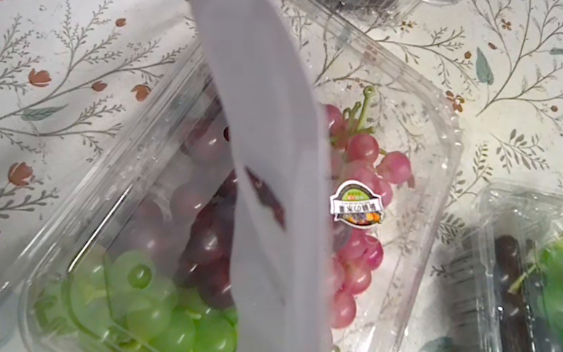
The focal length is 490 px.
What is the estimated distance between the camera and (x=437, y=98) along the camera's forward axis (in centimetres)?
36.1

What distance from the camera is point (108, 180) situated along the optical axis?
26.7 centimetres

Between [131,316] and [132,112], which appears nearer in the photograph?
[131,316]

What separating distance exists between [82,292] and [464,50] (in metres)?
0.330

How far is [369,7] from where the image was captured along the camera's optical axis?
34.5cm

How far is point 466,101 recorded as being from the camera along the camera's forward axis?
37.8 cm

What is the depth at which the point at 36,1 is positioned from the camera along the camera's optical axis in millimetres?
286

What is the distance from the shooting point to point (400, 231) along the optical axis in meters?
0.322

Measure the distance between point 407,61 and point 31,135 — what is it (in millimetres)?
261

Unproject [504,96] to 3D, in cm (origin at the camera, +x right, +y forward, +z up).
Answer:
(18.2, 39.4, 6.2)

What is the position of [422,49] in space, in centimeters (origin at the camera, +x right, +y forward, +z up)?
(11.2, 38.1, 9.5)

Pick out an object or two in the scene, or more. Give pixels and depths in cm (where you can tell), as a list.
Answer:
- white sticker sheet (264, 84)
- red-and-green grape box (118, 295): 21.8 cm

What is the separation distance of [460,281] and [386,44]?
0.169 metres

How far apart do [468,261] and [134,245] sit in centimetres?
21.6

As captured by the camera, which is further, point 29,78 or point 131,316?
point 29,78

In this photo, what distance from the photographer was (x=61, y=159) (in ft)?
0.870

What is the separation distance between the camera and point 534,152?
1.266 feet
